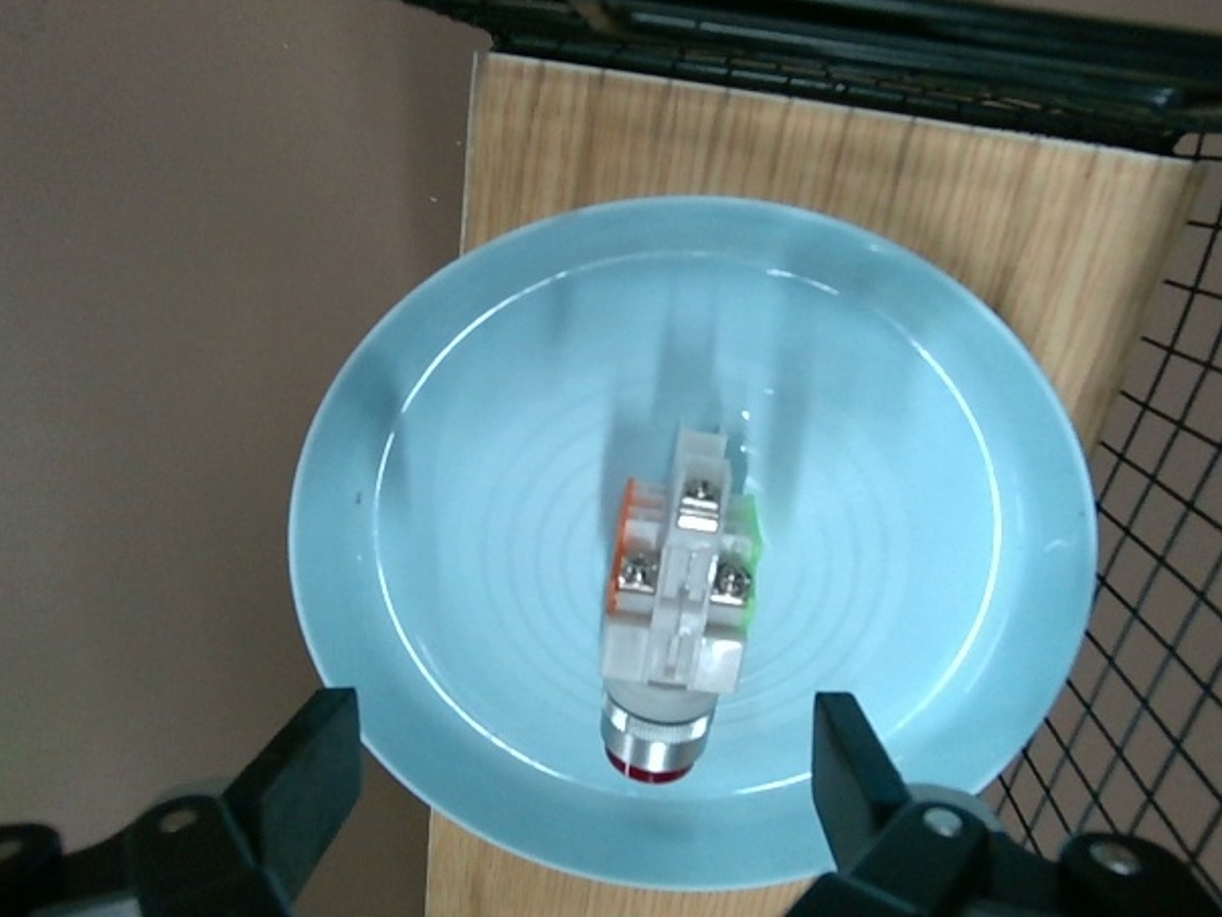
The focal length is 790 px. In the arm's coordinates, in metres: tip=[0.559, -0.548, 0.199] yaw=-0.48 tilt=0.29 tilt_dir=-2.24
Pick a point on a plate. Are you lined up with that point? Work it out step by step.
Plate: at (450, 533)
Where the gripper would land: (592, 696)
Offset right in the image: about -0.038 m
Offset up in the image: about 0.024 m
Image right, in the arm's axes = (cos(yaw), sin(yaw)) = (cos(-0.48), sin(-0.48)) = (0.887, -0.462)
Image up, in the arm's axes = (-sin(yaw), cos(yaw)) = (0.462, 0.887)
Move = offset right * image right + offset up * image up = -0.038 * (0.887, -0.462) + 0.024 * (0.462, 0.887) = (-0.023, 0.039) m
Target = tip + move = (0.559, -0.548) + (-0.023, 0.039) = (0.536, -0.509) m
Length of the move = sqrt((-0.023)^2 + 0.039^2) = 0.045 m
Lined up (within 0.02 m)? 0.045 >= 0.02, so no
